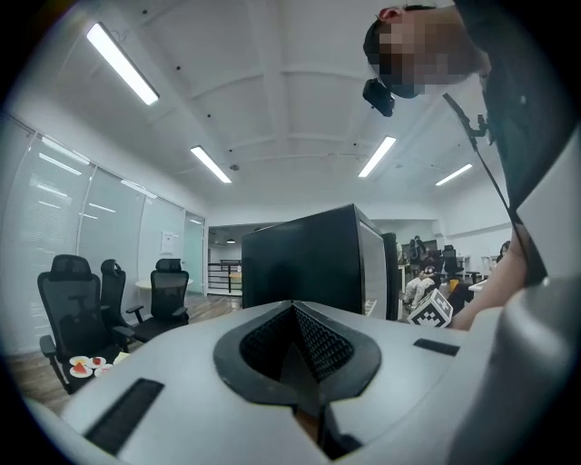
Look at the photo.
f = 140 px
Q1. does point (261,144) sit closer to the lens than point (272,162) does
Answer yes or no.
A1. yes

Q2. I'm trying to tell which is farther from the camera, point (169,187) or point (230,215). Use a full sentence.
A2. Of the pair point (169,187) and point (230,215), the one farther out is point (230,215).

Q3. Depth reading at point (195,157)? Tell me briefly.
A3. The image puts point (195,157) at a depth of 8.7 ft.

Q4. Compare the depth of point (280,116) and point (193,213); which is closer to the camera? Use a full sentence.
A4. Comparing point (280,116) with point (193,213), the nearer to the camera is point (280,116).

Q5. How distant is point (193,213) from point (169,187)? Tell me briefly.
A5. Straight-line distance, point (169,187) to point (193,213): 3.3 ft.

